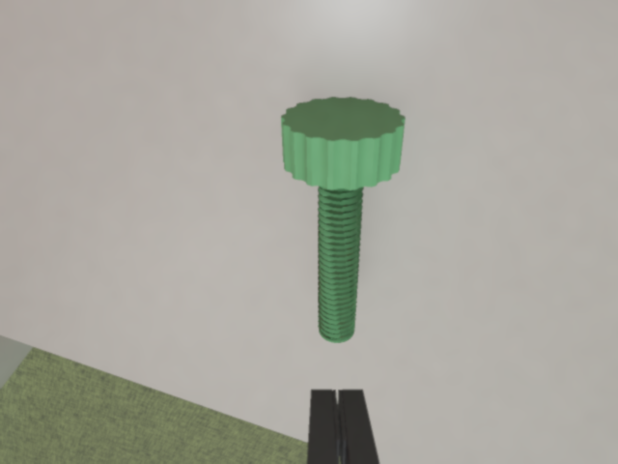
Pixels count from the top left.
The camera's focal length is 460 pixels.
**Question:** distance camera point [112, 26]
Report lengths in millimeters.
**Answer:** Depth: 191 mm.

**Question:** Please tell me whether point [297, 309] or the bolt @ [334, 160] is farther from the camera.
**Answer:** My answer is point [297, 309].

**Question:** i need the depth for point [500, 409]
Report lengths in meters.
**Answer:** Point [500, 409] sits about 0.304 m away.

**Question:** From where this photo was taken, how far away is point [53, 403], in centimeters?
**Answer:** I'd estimate 166.2 cm.

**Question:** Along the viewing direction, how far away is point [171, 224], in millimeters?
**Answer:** Roughly 245 mm.

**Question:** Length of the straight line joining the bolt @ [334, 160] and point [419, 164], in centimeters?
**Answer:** 6.5 cm

